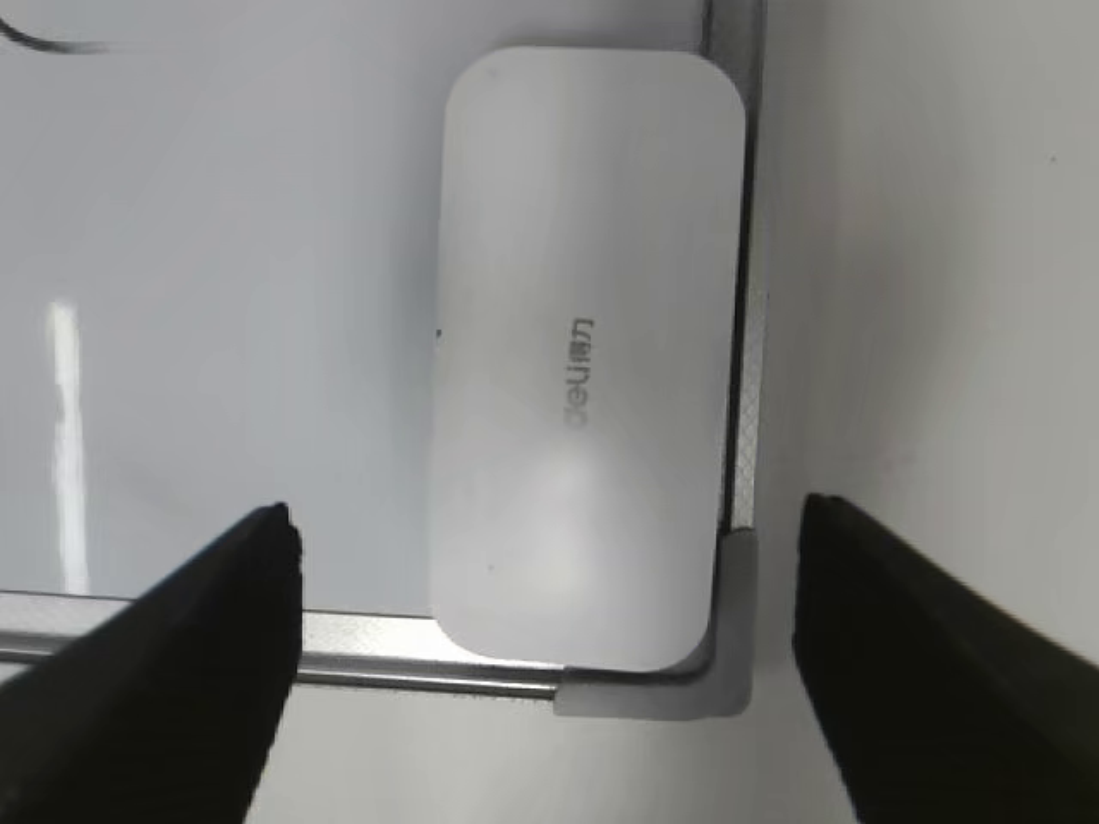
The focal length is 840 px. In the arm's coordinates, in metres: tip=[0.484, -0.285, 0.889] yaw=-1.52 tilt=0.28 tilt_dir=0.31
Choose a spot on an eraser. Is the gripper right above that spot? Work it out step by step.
Eraser: pixel (584, 344)
Going straight down, the gripper lands at: (559, 465)
Error right in the image ≈ 0.005 m
Error up in the image ≈ 0.025 m
Image right, in the arm's axes = (cos(yaw), sin(yaw)) = (cos(-1.52), sin(-1.52)) = (0.051, -0.999)
Image up, in the arm's axes = (-sin(yaw), cos(yaw)) = (0.999, 0.051)
Move = error right × image right + error up × image up = 0.005 × (0.051, -0.999) + 0.025 × (0.999, 0.051) = (0.025, -0.004) m
Goal = tip + move = (0.484, -0.285) + (0.025, -0.004) = (0.509, -0.289) m
Distance to move = √(0.025² + (-0.004)²) = 0.025 m
Lined up (within 0.02 m)? 0.025 ≥ 0.02, so no
